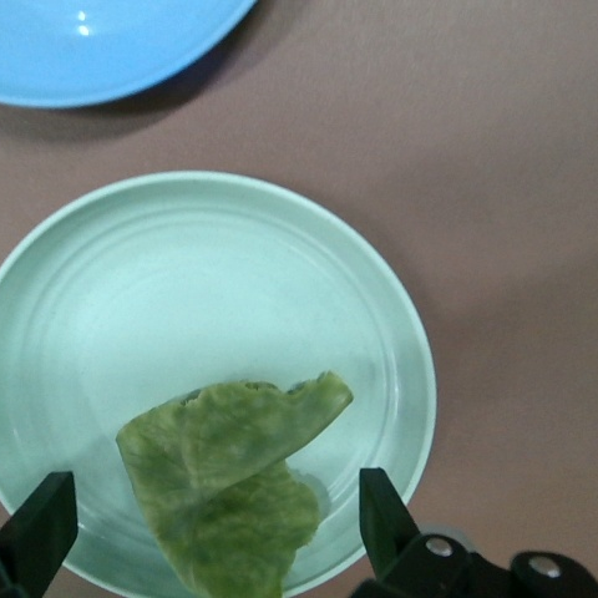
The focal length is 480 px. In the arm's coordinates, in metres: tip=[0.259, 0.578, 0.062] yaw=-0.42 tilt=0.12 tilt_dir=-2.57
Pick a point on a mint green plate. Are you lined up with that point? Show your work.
Mint green plate: at (166, 285)
Spot straight below the gripper: (229, 426)
Error right in the image: about -0.029 m
Error up in the image: about 0.055 m
Image right, in the arm's axes = (cos(yaw), sin(yaw)) = (cos(-0.42), sin(-0.42)) = (0.913, -0.408)
Image up, in the arm's axes = (-sin(yaw), cos(yaw)) = (0.408, 0.913)
Move = error right * image right + error up * image up = -0.029 * (0.913, -0.408) + 0.055 * (0.408, 0.913) = (-0.004, 0.062) m
Goal = tip + move = (0.259, 0.578) + (-0.004, 0.062) = (0.255, 0.640) m
Distance to move = sqrt((-0.004)^2 + 0.062^2) = 0.062 m
Lined up (within 0.02 m)? 0.062 >= 0.02, so no
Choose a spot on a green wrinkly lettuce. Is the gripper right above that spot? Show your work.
Green wrinkly lettuce: at (229, 516)
Spot straight below the gripper: (229, 426)
Error right in the image: about -0.001 m
Error up in the image: about -0.043 m
Image right, in the arm's axes = (cos(yaw), sin(yaw)) = (cos(-0.42), sin(-0.42)) = (0.913, -0.408)
Image up, in the arm's axes = (-sin(yaw), cos(yaw)) = (0.408, 0.913)
Move = error right * image right + error up * image up = -0.001 * (0.913, -0.408) + (-0.043) * (0.408, 0.913) = (-0.018, -0.039) m
Goal = tip + move = (0.259, 0.578) + (-0.018, -0.039) = (0.241, 0.539) m
Distance to move = sqrt((-0.018)^2 + (-0.039)^2) = 0.043 m
Lined up (within 0.02 m)? 0.043 >= 0.02, so no
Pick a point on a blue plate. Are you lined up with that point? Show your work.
Blue plate: at (21, 52)
Spot straight below the gripper: (229, 426)
Error right in the image: about -0.080 m
Error up in the image: about 0.148 m
Image right, in the arm's axes = (cos(yaw), sin(yaw)) = (cos(-0.42), sin(-0.42)) = (0.913, -0.408)
Image up, in the arm's axes = (-sin(yaw), cos(yaw)) = (0.408, 0.913)
Move = error right * image right + error up * image up = -0.080 * (0.913, -0.408) + 0.148 * (0.408, 0.913) = (-0.013, 0.168) m
Goal = tip + move = (0.259, 0.578) + (-0.013, 0.168) = (0.246, 0.746) m
Distance to move = sqrt((-0.013)^2 + 0.168^2) = 0.169 m
Lined up (within 0.02 m)? 0.169 >= 0.02, so no
